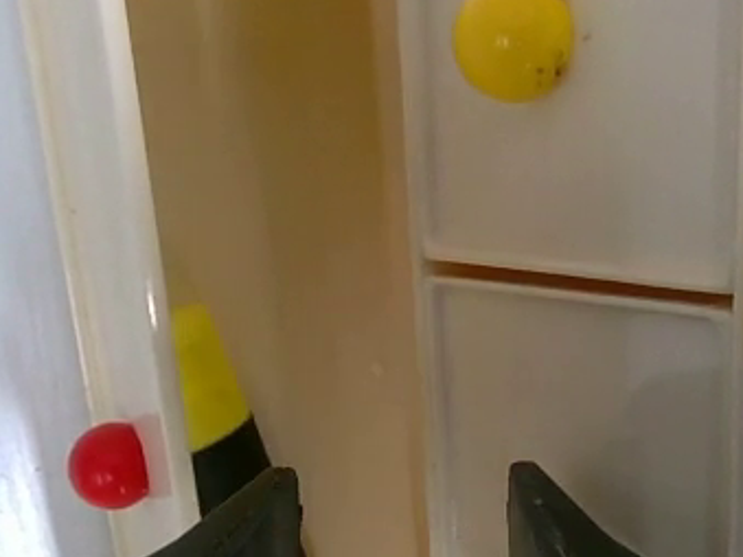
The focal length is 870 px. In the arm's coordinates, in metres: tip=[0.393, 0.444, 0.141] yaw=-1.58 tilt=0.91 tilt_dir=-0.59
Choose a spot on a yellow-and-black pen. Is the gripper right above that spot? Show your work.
Yellow-and-black pen: at (215, 422)
Where the gripper would land: (211, 404)
Offset right in the image ≈ 0.001 m
Offset up in the image ≈ -0.005 m
Image right, in the arm's axes = (cos(yaw), sin(yaw)) = (cos(-1.58), sin(-1.58)) = (-0.009, -1.000)
Image up, in the arm's axes = (-sin(yaw), cos(yaw)) = (1.000, -0.009)
Move = offset right · image right + offset up · image up = 0.001 · (-0.009, -1.000) + (-0.005) · (1.000, -0.009) = (-0.005, -0.001) m
Target = tip + move = (0.393, 0.444) + (-0.005, -0.001) = (0.388, 0.443) m
Distance to move = √((-0.005)² + (-0.001)²) = 0.005 m
Lined up (within 0.02 m)? 0.005 < 0.02, so yes
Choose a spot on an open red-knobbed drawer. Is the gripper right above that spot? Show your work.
Open red-knobbed drawer: at (277, 169)
Where the gripper would land: (211, 404)
Offset right in the image ≈ 0.026 m
Offset up in the image ≈ 0.060 m
Image right, in the arm's axes = (cos(yaw), sin(yaw)) = (cos(-1.58), sin(-1.58)) = (-0.009, -1.000)
Image up, in the arm's axes = (-sin(yaw), cos(yaw)) = (1.000, -0.009)
Move = offset right · image right + offset up · image up = 0.026 · (-0.009, -1.000) + 0.060 · (1.000, -0.009) = (0.060, -0.027) m
Target = tip + move = (0.393, 0.444) + (0.060, -0.027) = (0.453, 0.417) m
Distance to move = √(0.060² + (-0.027)²) = 0.066 m
Lined up (within 0.02 m)? 0.066 ≥ 0.02, so no
